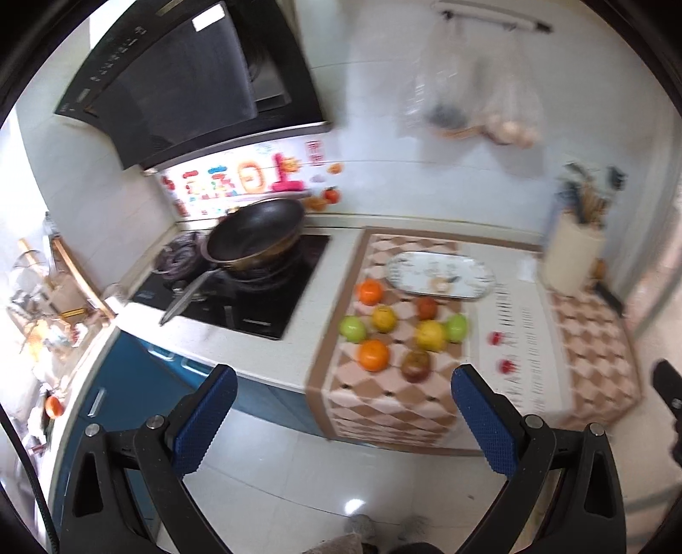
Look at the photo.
Prompt: Which of the surface at column 312, row 154 and the surface at column 400, row 339 is at the greater distance from the camera?
Response: surface at column 312, row 154

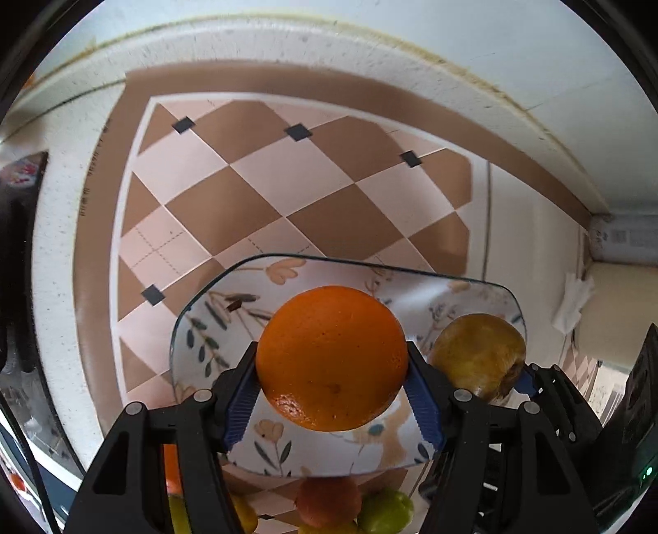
Prompt: Which of the surface at column 483, row 398 and the surface at column 453, row 262 is at the greater distance from the camera?
Response: surface at column 453, row 262

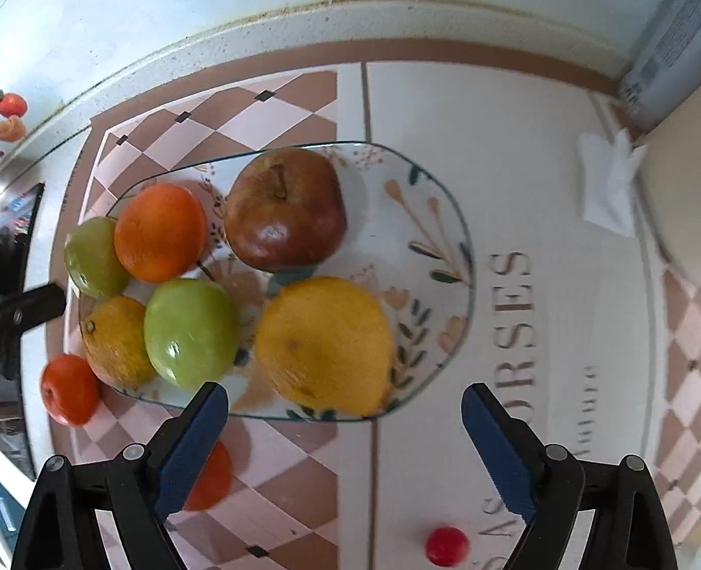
Prompt: Which of the surface at column 207, row 446 and the surface at column 560, row 204 is at the greater distance from the camera?
Response: surface at column 560, row 204

